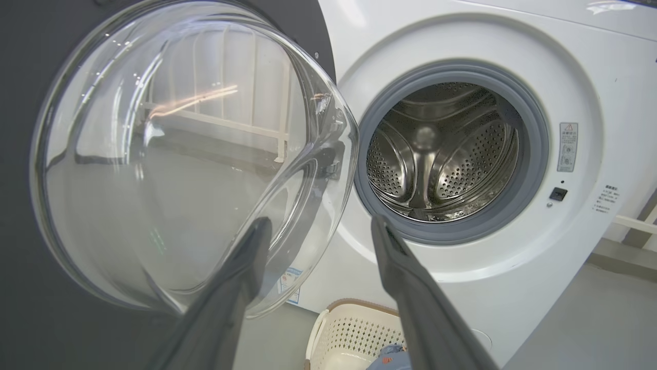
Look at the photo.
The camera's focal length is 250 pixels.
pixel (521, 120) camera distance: 399 millimeters
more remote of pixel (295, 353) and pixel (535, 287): pixel (295, 353)
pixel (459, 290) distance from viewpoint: 514 millimeters
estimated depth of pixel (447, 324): 64 millimeters
